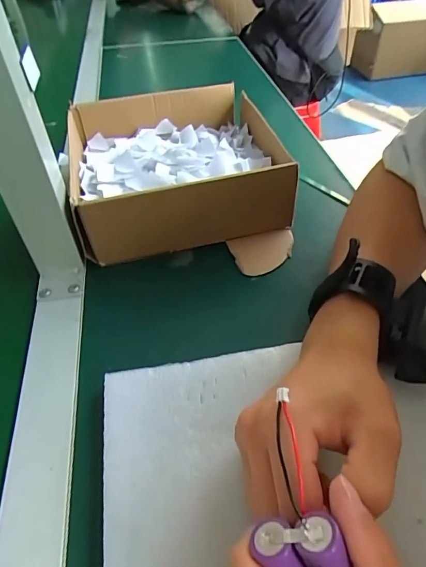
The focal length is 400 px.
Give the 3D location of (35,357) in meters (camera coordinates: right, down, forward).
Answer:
(-0.139, 0.058, 0.312)

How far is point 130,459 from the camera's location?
241 millimetres

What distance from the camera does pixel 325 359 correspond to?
0.748ft

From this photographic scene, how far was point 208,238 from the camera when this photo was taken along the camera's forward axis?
383 millimetres

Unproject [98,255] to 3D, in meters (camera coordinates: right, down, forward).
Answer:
(-0.105, -0.026, 0.364)

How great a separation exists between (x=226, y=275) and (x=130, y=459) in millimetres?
182

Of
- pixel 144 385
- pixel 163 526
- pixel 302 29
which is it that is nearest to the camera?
pixel 163 526

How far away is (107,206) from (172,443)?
193mm

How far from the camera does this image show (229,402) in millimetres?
267

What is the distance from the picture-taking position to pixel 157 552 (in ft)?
0.680

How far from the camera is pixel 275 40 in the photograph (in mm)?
1192

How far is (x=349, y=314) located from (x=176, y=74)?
0.965 meters

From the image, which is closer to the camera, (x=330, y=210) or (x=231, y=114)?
(x=330, y=210)

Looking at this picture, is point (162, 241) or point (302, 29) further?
point (302, 29)

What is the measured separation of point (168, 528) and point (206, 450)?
1.85 inches

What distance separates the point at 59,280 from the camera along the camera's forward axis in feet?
1.183

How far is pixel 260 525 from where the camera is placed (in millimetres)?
164

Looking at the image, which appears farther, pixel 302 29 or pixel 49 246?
pixel 302 29

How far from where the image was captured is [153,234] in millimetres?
363

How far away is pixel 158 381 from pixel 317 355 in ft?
0.371

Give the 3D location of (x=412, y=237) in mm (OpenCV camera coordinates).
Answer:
(159, -37, 318)

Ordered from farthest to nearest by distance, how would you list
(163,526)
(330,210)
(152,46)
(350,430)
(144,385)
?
(152,46), (330,210), (144,385), (163,526), (350,430)

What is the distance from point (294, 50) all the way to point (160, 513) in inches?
52.17
